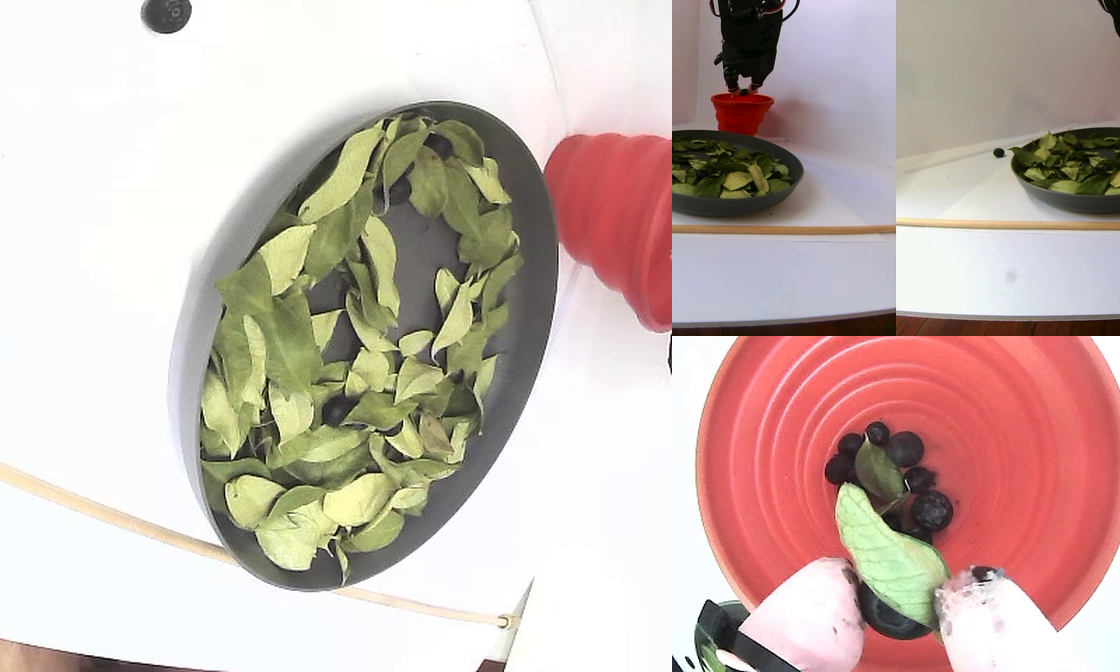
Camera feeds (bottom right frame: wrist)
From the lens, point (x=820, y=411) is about 19 cm away.
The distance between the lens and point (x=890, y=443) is 20 cm.
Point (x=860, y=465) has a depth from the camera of 19 cm.
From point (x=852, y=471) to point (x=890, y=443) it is 2 cm.
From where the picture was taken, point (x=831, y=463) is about 19 cm away.
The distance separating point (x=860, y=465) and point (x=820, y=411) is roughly 3 cm.
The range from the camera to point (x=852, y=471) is 19 cm.
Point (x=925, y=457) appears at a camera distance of 20 cm.
